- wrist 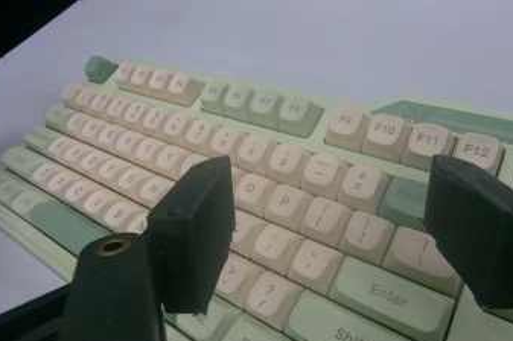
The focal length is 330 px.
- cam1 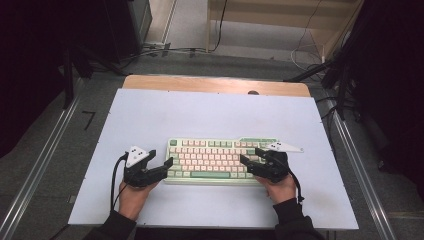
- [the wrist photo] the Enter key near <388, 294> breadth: 0.017 meters.
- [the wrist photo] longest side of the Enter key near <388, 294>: 0.039 meters.
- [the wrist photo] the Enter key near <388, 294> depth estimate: 0.115 meters.
